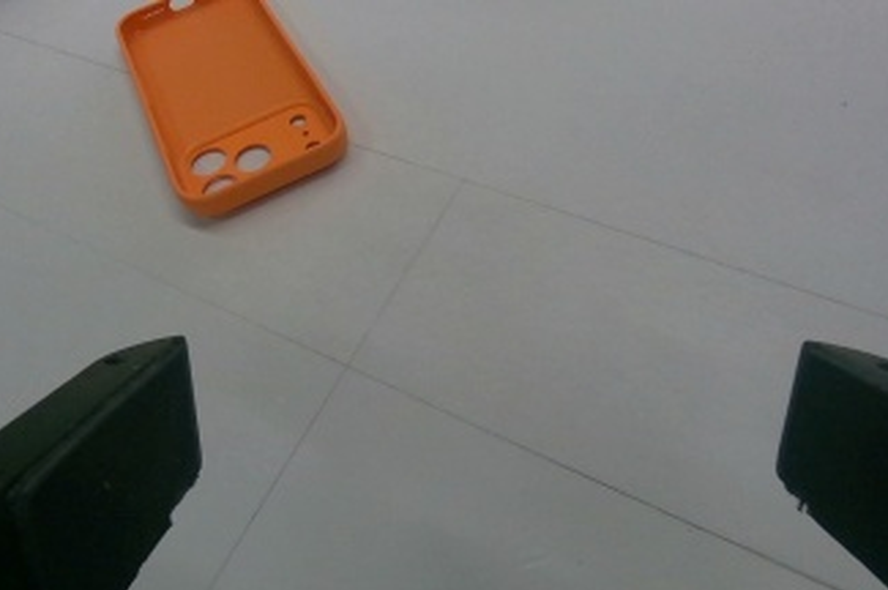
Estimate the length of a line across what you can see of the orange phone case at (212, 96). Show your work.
Physical span ≈ 7.7 cm
Edges: (152, 125), (298, 57)
Span in pixels = √((298 − 152)² + (125 − 57)²) = 161 px
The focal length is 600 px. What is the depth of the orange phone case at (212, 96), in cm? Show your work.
Distance from the camera = focal length × physical span / span in pixels = 600 × 7.7 / 161 = 28.7 cm
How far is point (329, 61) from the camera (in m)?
0.289
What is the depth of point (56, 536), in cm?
6.1
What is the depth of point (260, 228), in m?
0.244
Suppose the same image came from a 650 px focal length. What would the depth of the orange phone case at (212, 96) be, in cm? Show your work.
Distance from the camera = focal length × physical span / span in pixels = 650 × 7.7 / 161 = 31.1 cm
